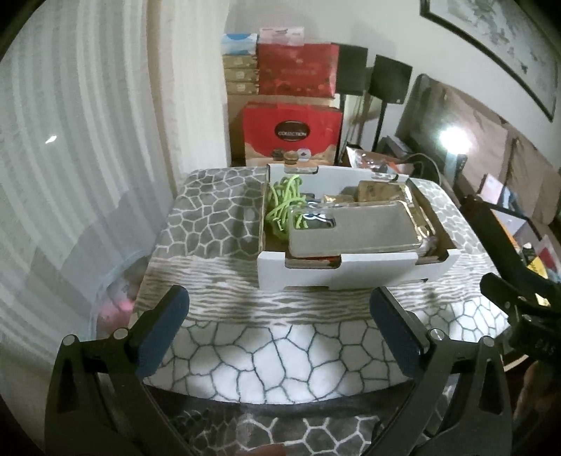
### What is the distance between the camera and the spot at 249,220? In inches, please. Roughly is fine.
13

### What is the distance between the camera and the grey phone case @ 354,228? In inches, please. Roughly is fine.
10

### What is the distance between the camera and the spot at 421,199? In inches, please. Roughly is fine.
11

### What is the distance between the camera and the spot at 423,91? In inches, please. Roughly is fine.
32

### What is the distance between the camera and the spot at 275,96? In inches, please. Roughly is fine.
26

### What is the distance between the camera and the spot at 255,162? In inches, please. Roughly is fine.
30

